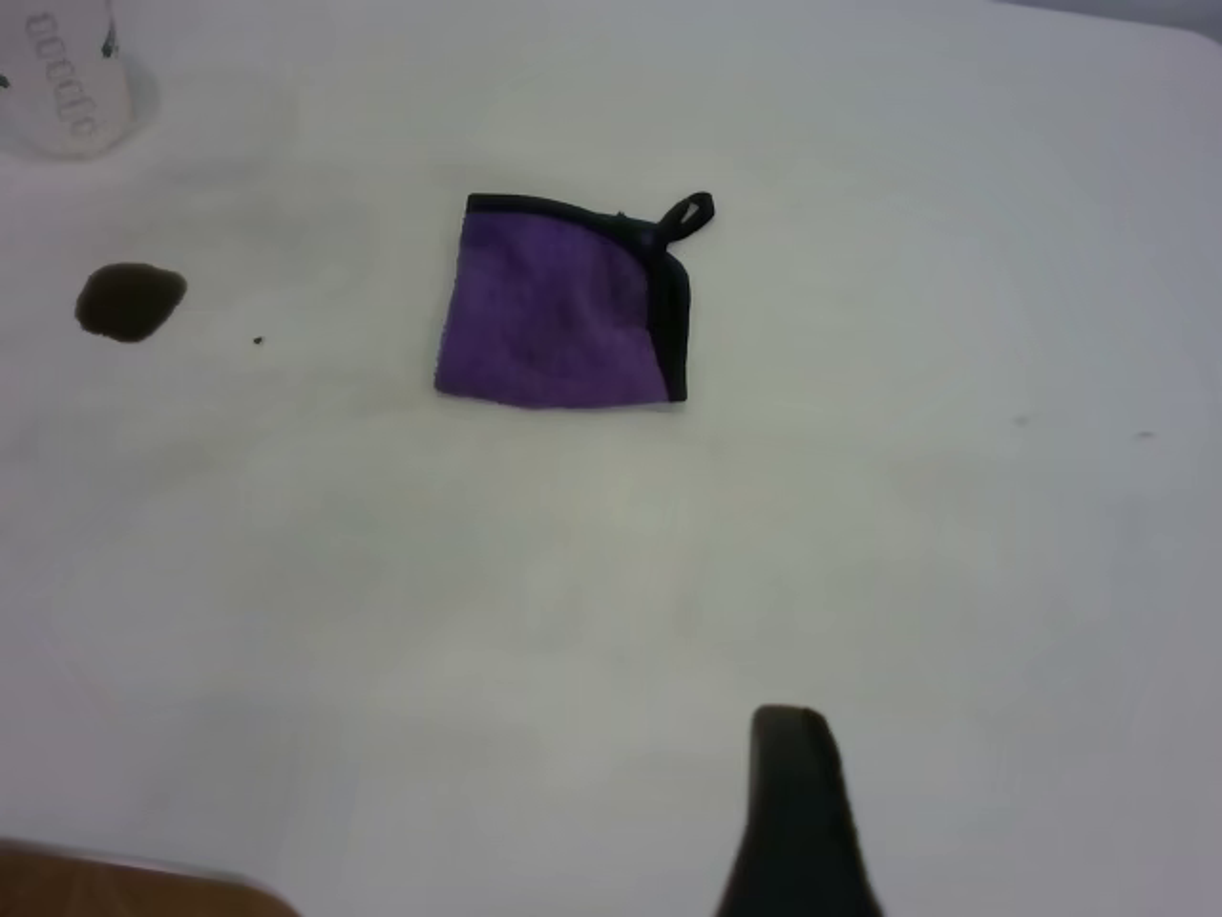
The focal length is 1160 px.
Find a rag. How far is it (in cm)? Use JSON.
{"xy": [566, 306], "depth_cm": 57.2}
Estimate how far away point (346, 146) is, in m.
0.642
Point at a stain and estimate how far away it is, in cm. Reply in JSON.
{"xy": [128, 302], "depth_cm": 58.0}
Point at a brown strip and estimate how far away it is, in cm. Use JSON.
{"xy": [115, 889], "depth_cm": 43.9}
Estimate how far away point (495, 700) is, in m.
0.483
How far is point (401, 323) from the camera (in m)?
0.581
